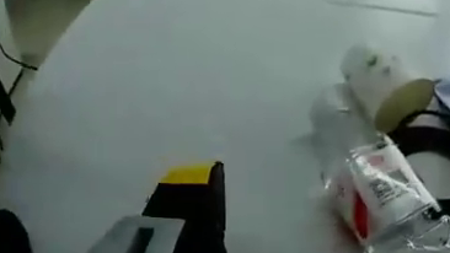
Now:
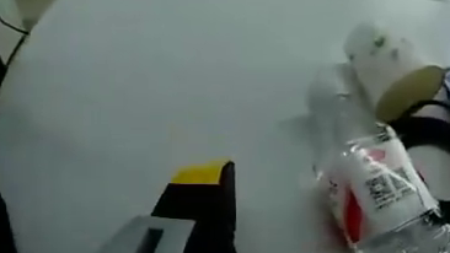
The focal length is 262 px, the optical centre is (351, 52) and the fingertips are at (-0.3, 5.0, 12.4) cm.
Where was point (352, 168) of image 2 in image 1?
[356, 172]
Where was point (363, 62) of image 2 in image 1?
[359, 80]
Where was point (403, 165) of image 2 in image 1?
[401, 167]
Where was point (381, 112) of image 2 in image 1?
[379, 124]
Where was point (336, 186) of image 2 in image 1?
[343, 189]
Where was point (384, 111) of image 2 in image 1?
[381, 123]
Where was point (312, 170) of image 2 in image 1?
[320, 179]
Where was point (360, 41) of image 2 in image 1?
[355, 61]
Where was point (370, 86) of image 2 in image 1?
[367, 102]
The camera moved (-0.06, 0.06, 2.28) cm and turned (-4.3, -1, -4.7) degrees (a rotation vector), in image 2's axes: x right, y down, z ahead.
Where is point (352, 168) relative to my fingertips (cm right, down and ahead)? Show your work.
In image 1: (356, 172)
Lens distortion: too large to triangulate
Depth by eye ≈ 13.0 cm
Right of the camera ≈ 0.1 cm
Down from the camera ≈ 6.2 cm
From the fingertips = (right, down, depth) - fingertips = (0.1, 6.2, 13.0) - (-0.3, 5.0, 12.4) = (0.4, 1.2, 0.6) cm
Would the fingertips close on that exact spot? maybe
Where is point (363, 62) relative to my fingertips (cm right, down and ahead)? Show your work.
In image 1: (359, 80)
Lens distortion: small
With the camera's turn undone = (359, 80) rotated by (4.3, 1, 4.7) degrees = (362, 61)
Shift in x = 362 - 363 = -1 px, too small to triangulate
Depth by eye ≈ 22.4 cm
Right of the camera = (x - centre x) · depth / focal length = (363 - 351) · 22.4 / 262 = 1.0 cm
Down from the camera = (y - centre y) · depth / focal length = (62 - 52) · 22.4 / 262 = 0.9 cm
From the fingertips = (right, down, depth) - fingertips = (1.0, 0.9, 22.4) - (-0.3, 5.0, 12.4) = (1.3, -4.1, 10.0) cm
Would the fingertips close on that exact spot? no
